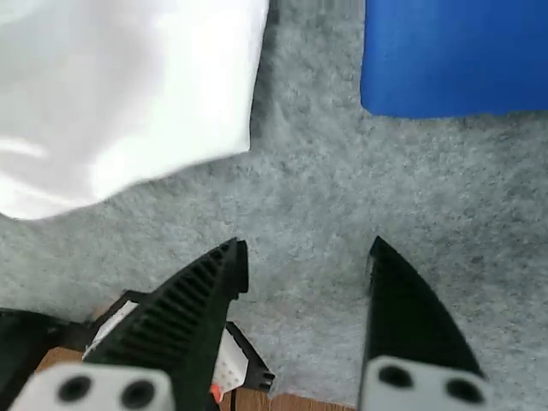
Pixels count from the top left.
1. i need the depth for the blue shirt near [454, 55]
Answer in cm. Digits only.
11.4
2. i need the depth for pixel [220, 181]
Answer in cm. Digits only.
18.4
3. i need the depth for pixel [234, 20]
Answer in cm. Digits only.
13.6
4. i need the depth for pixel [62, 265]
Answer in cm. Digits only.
24.6
